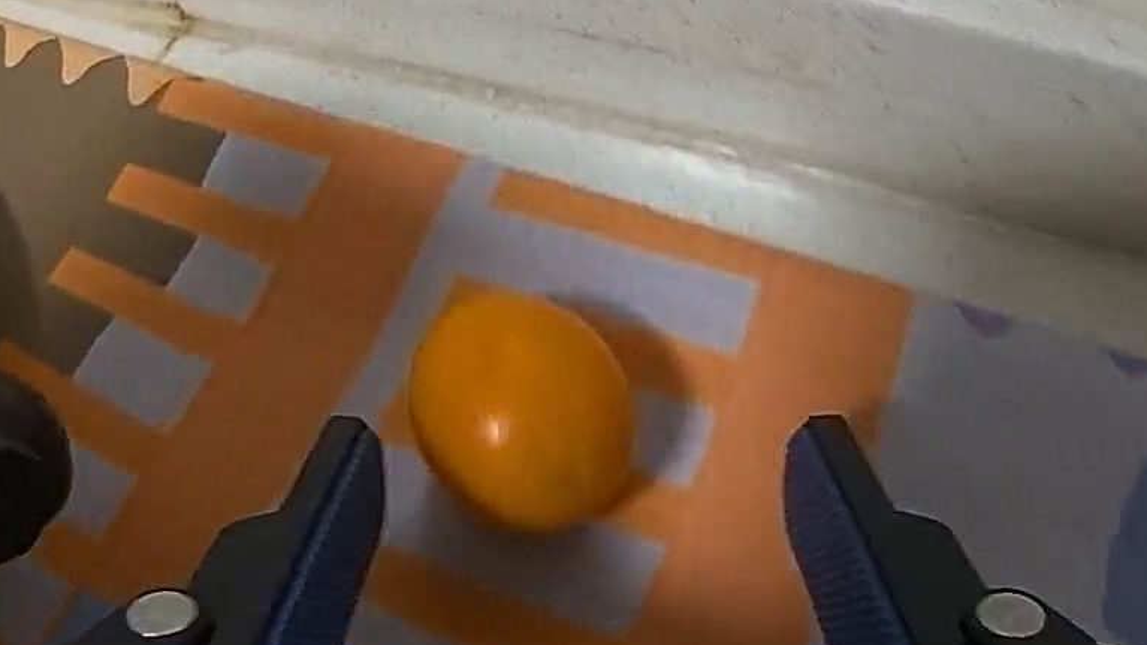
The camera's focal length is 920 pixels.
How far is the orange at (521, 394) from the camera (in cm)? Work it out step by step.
Actual size ≈ 3.4 cm
Edge pixels: (521, 294), (521, 530)
Size in pixels = 530 - 294 = 236 px
Distance = focal length * actual size / size in pixels = 920 * 3.4 / 236 = 13.3 cm
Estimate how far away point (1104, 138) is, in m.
0.141
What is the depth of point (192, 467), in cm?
14.4
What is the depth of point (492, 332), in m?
0.128
